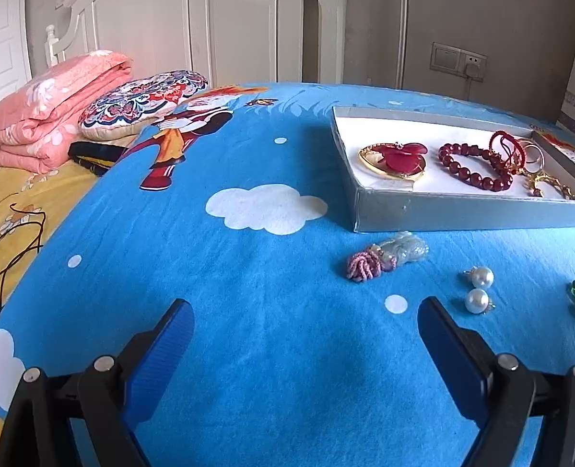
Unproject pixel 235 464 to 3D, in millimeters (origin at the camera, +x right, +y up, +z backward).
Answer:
(-22, -93, -91)

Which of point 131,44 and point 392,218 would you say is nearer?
point 392,218

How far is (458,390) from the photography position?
2.77 inches

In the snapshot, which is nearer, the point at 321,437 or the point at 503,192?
the point at 321,437

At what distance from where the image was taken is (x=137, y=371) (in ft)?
0.229

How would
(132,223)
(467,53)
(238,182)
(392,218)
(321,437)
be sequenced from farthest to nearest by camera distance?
(467,53) → (238,182) → (132,223) → (392,218) → (321,437)

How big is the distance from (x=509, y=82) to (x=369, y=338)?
95.0 centimetres

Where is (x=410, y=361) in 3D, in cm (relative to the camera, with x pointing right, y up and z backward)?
(5.7, -6.1, -12.2)

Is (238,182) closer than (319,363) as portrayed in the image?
No

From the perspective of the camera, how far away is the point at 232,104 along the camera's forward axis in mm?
398

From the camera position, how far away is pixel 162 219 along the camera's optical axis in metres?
0.209

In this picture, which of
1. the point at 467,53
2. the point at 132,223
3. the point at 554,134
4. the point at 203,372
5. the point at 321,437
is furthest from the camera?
the point at 467,53

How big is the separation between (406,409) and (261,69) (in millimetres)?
949

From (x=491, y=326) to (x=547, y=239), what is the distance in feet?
0.394

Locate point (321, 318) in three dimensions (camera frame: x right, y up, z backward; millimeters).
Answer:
(16, -43, -144)

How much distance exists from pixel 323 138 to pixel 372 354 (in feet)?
0.785

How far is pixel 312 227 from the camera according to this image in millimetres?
196

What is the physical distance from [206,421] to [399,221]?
0.159 metres

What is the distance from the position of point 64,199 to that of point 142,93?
0.317 metres

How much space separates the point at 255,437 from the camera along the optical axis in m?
0.100

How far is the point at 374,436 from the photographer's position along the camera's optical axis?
97 millimetres

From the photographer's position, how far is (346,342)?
133 mm

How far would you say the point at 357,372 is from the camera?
0.396 feet
